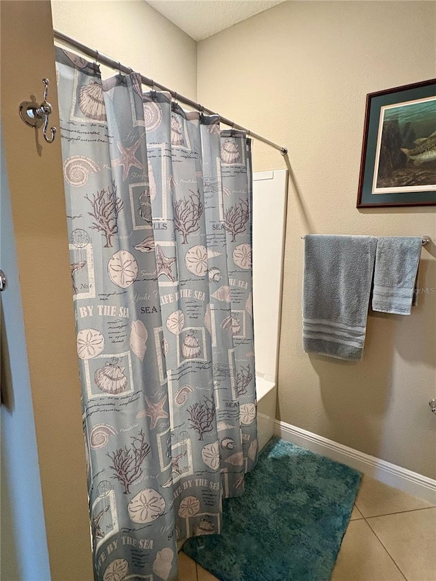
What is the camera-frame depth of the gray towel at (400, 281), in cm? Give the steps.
Opposite edges: (400, 237), (391, 314)
Actual size parallel to the image plane ~ 36.1 cm
Size in the image = sqrt((400 - 391)**2 + (314 - 237)**2) = 78 px
Focal length ~ 310 px
Depth = focal length * actual size / size in the image = 310 * 36.1 / 78 = 143.5 cm
